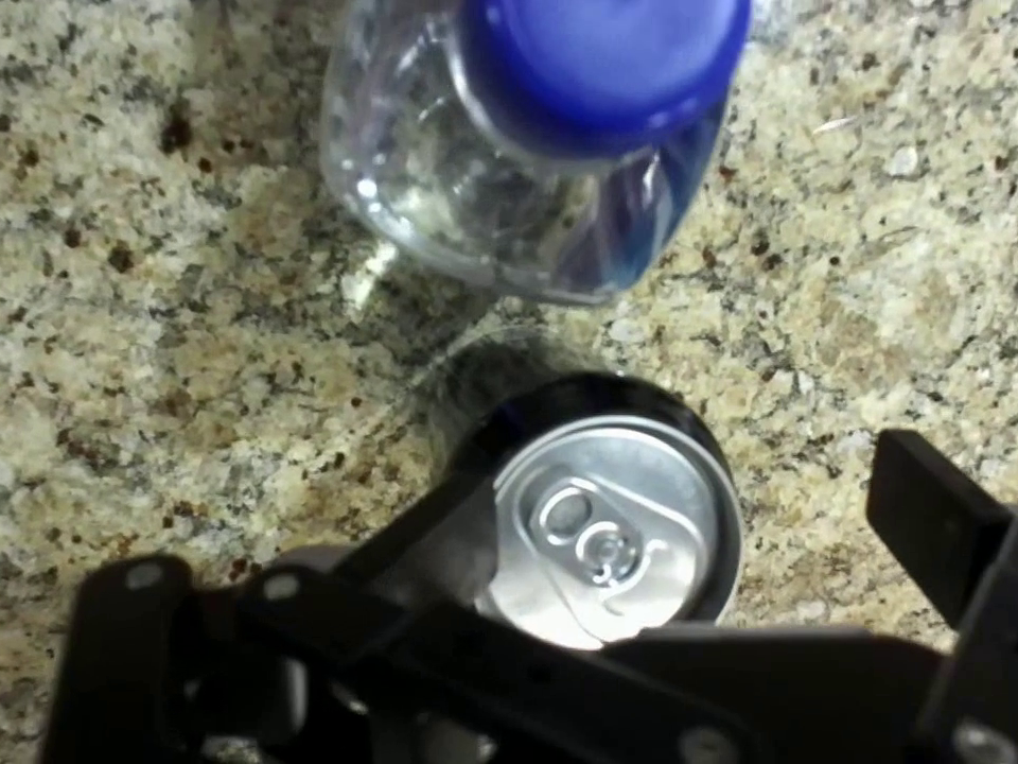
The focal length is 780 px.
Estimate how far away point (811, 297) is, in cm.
27.5
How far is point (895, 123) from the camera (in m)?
0.27
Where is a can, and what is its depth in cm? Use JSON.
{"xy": [598, 454], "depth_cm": 14.6}
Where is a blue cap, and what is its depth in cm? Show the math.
Location: (594, 72)
Opposite edges: (468, 79), (731, 79)
Size in pixels = 731 - 468 = 263 px
True size ~ 2.8 cm
Distance = focal length * true size / size in pixels = 780 * 2.8 / 263 = 8.3 cm
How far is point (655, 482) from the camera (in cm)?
14.9
